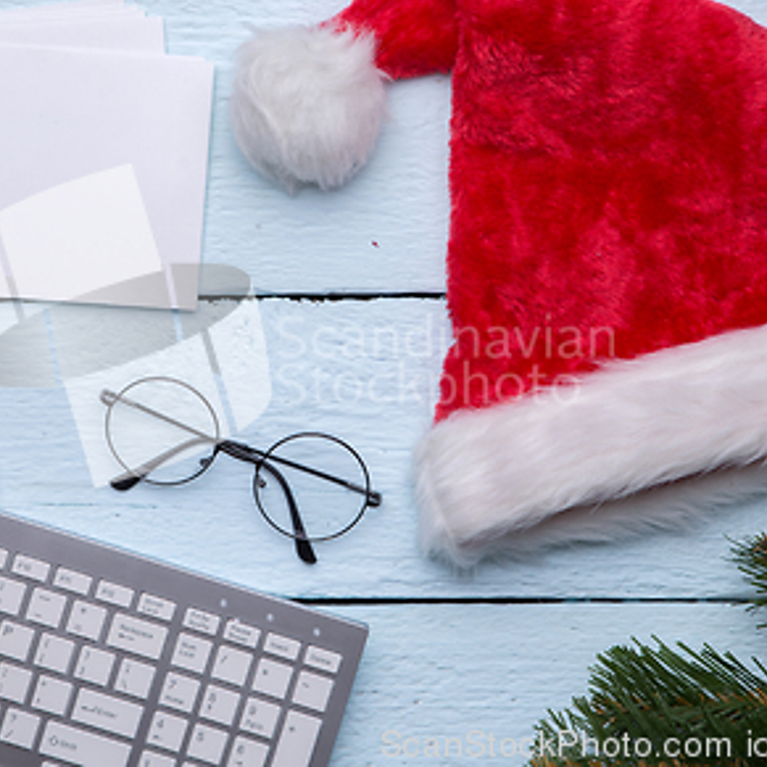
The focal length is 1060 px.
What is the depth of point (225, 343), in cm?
50.4
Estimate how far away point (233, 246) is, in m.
0.505
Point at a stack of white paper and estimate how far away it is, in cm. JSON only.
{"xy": [1, 156], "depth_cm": 49.9}
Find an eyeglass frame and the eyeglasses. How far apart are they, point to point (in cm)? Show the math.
Eyeglass frame: at (243, 457), depth ≈ 49.8 cm
Eyeglasses: at (278, 473), depth ≈ 49.8 cm
Offset across the image ≈ 1.8 cm
Depth offset = 49.8 − 49.8 = 0.0 cm
Straight-line distance = √(offset across the image² + depth offset²) = √(1.8² + 0.0²) = 1.8 cm
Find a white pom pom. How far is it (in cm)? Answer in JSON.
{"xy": [307, 104], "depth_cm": 47.5}
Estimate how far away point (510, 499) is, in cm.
45.7
